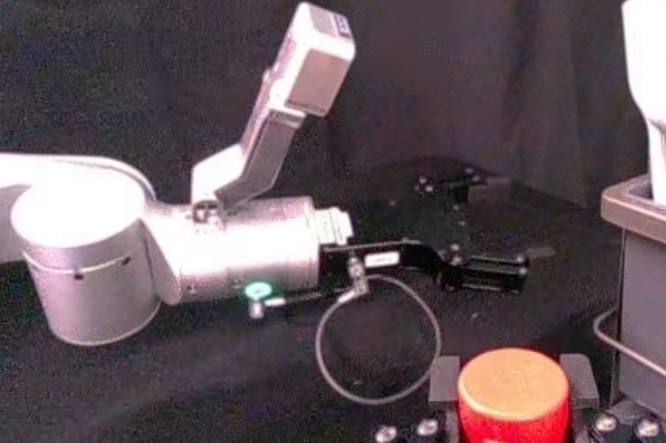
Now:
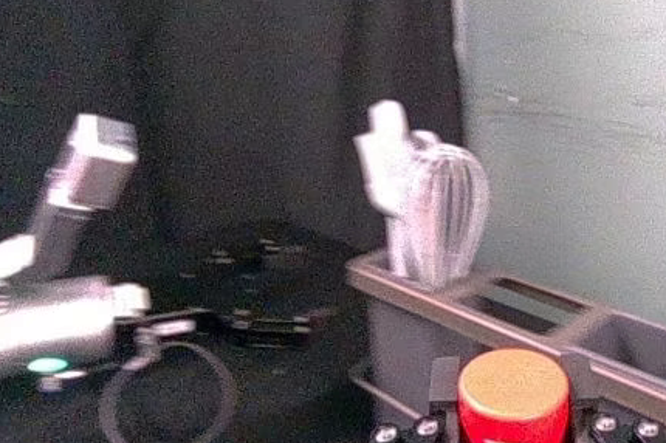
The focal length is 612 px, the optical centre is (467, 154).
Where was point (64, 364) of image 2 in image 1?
[270, 290]
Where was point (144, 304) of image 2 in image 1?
[349, 231]
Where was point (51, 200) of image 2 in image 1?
[266, 103]
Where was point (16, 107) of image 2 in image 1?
[201, 28]
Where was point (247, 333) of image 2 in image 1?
[459, 271]
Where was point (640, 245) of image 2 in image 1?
out of view
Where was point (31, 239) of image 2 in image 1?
[241, 150]
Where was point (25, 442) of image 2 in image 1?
[228, 362]
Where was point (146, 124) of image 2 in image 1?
hidden
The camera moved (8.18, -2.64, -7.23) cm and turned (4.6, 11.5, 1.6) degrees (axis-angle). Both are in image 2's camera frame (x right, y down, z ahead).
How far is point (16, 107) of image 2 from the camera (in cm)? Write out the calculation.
Same point in image 1: (201, 28)
Lens distortion: too large to triangulate
Estimated depth ≈ 70.0 cm
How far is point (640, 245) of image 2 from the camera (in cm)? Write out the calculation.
Same point in image 1: out of view, so can't triangulate
Estimated depth ≈ 88.6 cm
